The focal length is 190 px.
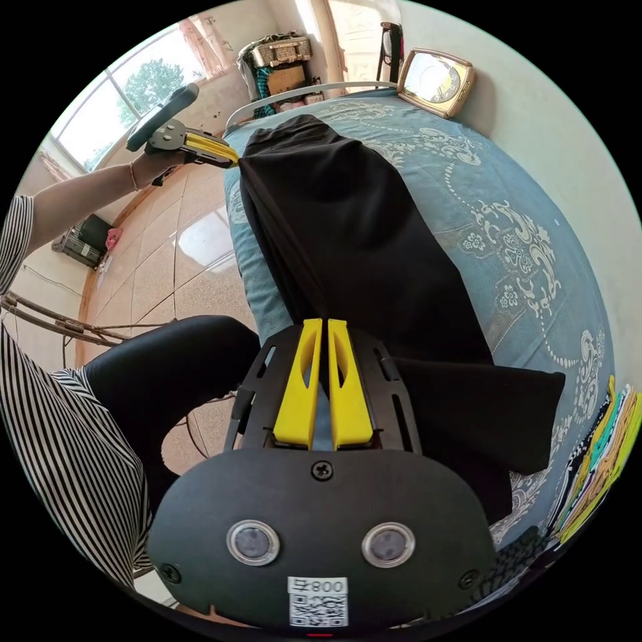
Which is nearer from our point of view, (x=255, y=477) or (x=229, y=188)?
(x=255, y=477)

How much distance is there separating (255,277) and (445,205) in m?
0.463

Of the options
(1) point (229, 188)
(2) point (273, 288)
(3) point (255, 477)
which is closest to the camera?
(3) point (255, 477)

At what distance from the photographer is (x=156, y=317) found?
48.82 inches

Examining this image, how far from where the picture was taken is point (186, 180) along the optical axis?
1.779 m

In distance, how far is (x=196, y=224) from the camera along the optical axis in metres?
1.409

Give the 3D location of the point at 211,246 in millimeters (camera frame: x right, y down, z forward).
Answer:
(-910, -654, 1290)

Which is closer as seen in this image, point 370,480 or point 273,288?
point 370,480

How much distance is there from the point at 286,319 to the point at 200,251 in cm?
153.6

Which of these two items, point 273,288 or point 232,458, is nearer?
point 232,458

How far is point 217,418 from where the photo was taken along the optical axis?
3.102ft

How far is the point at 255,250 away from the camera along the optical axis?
0.349m

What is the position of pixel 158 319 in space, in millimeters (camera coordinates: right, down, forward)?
(-1405, -59, 1229)

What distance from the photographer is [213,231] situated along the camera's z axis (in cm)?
132.8

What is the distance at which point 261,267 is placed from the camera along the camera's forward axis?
1.099ft

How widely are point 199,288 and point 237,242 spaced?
111.2cm

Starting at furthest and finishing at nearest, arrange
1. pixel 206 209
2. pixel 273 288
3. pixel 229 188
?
pixel 206 209
pixel 229 188
pixel 273 288

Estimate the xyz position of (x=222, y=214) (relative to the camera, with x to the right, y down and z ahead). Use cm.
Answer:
(-90.0, -100.1, 135.6)

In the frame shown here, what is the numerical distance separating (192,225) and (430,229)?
201.8 cm

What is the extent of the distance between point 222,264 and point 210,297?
26.5 centimetres

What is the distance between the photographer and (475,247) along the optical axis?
0.302 meters

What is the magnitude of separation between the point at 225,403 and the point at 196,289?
86.5 cm

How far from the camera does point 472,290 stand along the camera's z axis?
11.19 inches
